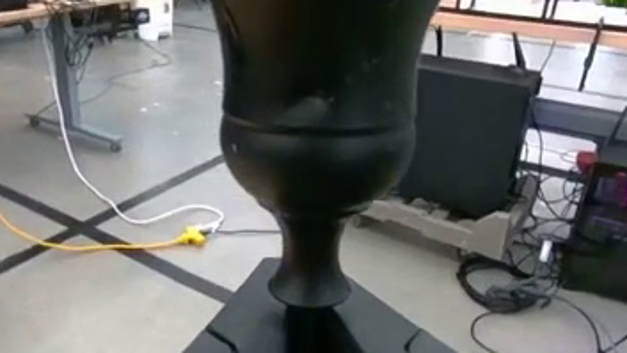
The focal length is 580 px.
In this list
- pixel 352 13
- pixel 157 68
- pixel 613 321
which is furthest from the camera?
pixel 157 68

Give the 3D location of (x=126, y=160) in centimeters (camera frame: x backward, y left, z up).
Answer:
(-284.3, 95.6, 8.2)

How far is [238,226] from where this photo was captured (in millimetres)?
2366

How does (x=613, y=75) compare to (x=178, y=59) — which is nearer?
(x=613, y=75)

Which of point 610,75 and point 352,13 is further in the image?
point 610,75

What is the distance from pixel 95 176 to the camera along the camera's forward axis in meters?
2.650

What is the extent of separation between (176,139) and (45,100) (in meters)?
1.082

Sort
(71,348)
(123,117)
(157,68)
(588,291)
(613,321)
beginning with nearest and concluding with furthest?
(71,348), (613,321), (588,291), (123,117), (157,68)

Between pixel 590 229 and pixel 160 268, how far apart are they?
5.025ft

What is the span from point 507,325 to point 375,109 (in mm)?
2020

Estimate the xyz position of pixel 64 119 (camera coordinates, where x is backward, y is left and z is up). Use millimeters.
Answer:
(-2880, 1309, 299)

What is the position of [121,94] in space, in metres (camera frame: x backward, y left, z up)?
(-3.762, 1.302, 0.553)

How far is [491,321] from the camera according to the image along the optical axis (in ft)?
6.380

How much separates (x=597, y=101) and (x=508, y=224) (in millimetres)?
621

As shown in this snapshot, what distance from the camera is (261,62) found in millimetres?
76

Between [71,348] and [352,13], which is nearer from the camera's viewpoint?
[352,13]

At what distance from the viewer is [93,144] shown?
295.8cm

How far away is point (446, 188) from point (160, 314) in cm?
117.0

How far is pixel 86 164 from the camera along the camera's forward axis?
108.66 inches

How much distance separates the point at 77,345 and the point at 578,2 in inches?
86.99

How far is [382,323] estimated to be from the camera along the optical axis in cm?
7.8

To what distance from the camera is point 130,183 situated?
260.7 cm

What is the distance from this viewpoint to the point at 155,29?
4.859m
